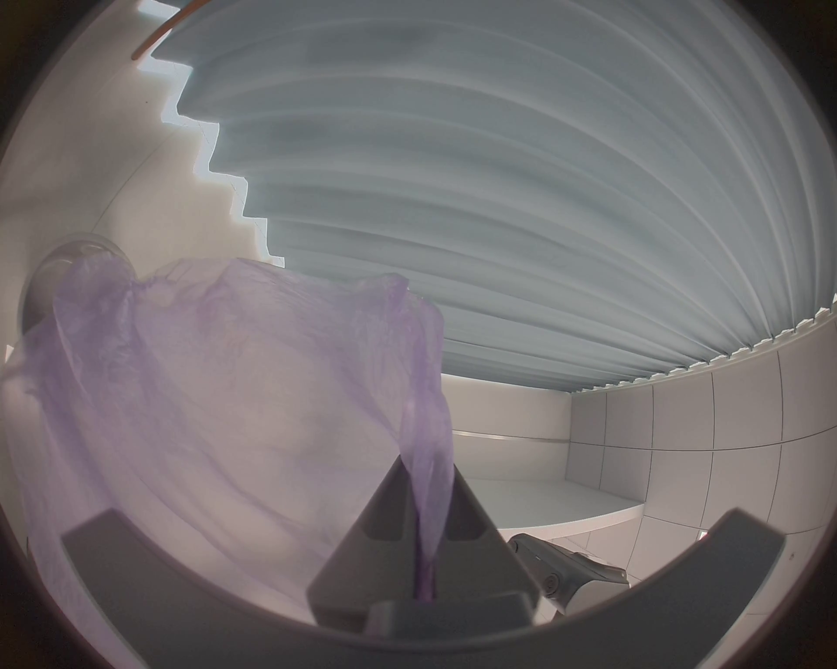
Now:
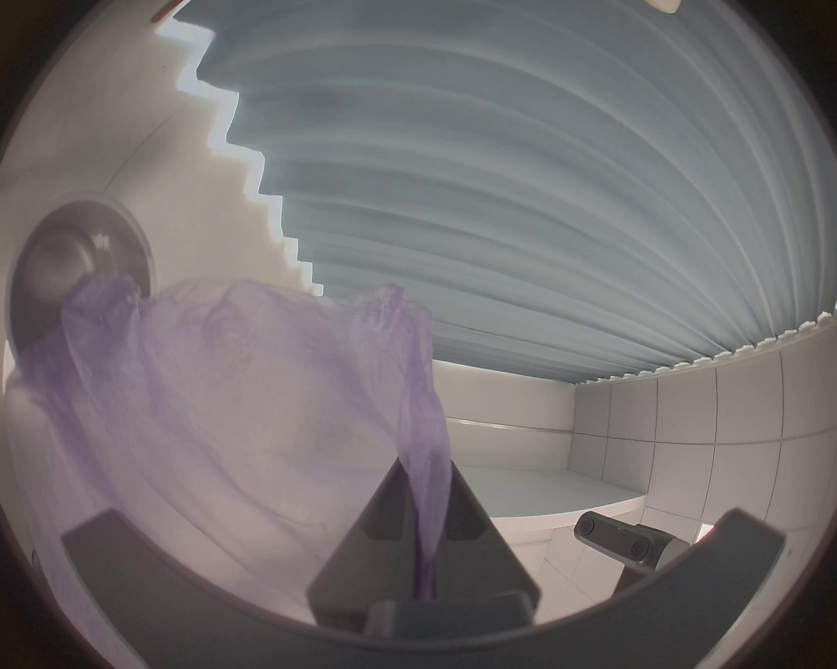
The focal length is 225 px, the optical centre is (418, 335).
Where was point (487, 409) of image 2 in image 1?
[482, 420]
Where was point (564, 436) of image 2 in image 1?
[561, 445]
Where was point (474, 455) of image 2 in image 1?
[470, 466]
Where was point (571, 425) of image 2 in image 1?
[568, 434]
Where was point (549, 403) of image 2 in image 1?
[546, 413]
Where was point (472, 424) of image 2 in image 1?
[467, 435]
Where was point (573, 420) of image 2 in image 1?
[570, 429]
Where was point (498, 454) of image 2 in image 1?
[494, 465]
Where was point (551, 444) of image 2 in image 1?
[549, 454]
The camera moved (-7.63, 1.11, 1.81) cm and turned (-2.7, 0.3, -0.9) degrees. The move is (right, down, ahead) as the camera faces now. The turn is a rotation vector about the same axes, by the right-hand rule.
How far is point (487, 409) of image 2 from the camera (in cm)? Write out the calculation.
Match in image 1: (482, 420)
Lens distortion: small
Without the rotation = (482, 420) rotated by (2.7, -0.3, 0.9) degrees = (478, 409)
Parallax in x = 478 - 487 = -9 px, too small to triangulate
Depth ~ 218.6 cm
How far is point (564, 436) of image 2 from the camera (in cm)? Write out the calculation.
Match in image 1: (561, 445)
Lens distortion: too large to triangulate
Depth ~ 215.0 cm
